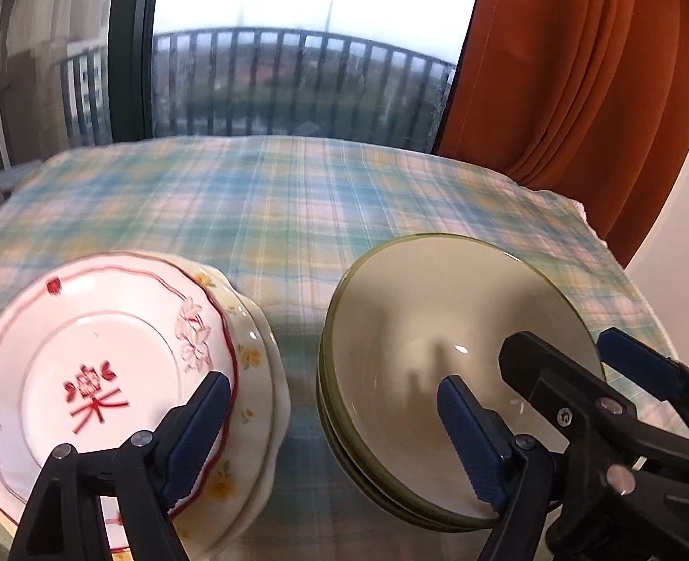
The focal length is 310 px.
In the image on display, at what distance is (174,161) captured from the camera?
37.3 centimetres

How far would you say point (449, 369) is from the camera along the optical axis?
14.5 centimetres

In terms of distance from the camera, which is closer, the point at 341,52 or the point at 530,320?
the point at 530,320

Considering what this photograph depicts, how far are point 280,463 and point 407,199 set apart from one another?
0.350 metres

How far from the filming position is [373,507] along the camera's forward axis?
0.134 metres

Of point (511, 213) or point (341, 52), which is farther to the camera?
point (341, 52)

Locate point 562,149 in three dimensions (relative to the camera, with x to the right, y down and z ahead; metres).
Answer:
(0.455, -0.276, 0.485)

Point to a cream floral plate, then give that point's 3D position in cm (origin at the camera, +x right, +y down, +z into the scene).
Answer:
[253, 359], at (-4.4, 3.8, 14.3)

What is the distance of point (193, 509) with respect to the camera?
0.083m

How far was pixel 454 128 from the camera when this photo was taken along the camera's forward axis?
53.8cm

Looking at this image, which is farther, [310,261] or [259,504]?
[310,261]

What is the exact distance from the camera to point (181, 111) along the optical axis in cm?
56.2

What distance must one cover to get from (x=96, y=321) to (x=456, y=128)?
63.6 cm

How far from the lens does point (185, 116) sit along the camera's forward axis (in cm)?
57.1

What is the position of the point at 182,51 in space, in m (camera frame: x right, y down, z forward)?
(-0.338, -0.499, 0.460)

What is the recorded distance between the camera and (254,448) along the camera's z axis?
0.363 ft

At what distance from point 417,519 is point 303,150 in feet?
1.577

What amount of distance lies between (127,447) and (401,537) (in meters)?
0.145
